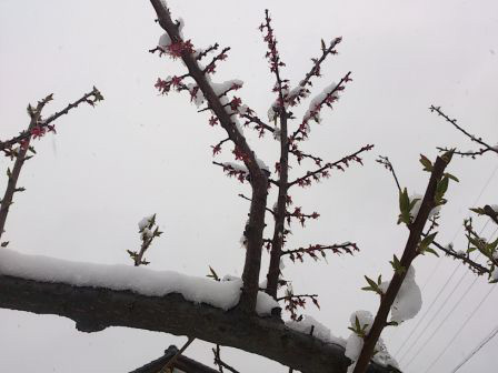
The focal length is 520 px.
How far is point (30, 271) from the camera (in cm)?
96.7
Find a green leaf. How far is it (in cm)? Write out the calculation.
Pixel: (404, 208)
Edges: (405, 188), (405, 223)
Size in the image = 223 - 188 = 35 px
Actual size: about 4.5 cm
Distance from the camera = focal length * actual size / size in the image = 520 * 4.5 / 35 = 66.9 cm
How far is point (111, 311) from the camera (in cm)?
95.9
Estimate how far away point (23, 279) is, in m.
0.958
